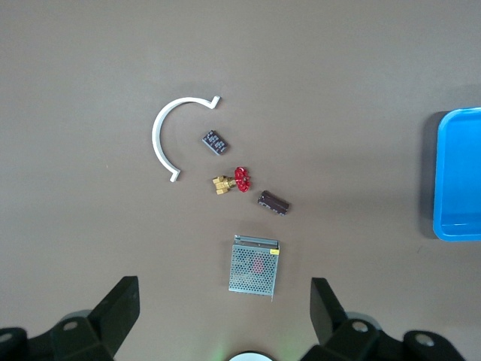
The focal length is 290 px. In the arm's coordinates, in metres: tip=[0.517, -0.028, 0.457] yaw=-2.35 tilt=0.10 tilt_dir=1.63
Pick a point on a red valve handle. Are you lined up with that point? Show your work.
Red valve handle: at (241, 174)
Spot straight below the gripper: (253, 177)
Error right in the picture: about -0.022 m
Error up in the picture: about 0.011 m
Picture right, in the arm's axes = (cos(yaw), sin(yaw)) = (cos(-2.35), sin(-2.35)) = (-0.703, -0.711)
Picture up, in the arm's axes = (-sin(yaw), cos(yaw)) = (0.711, -0.703)
Move = error right * picture right + error up * picture up = -0.022 * (-0.703, -0.711) + 0.011 * (0.711, -0.703) = (0.023, 0.008) m
Target = tip + move = (0.517, -0.028) + (0.023, 0.008) = (0.540, -0.020) m
Distance to move = sqrt(0.023^2 + 0.008^2) = 0.024 m
Lined up (within 0.02 m)? 0.024 >= 0.02, so no
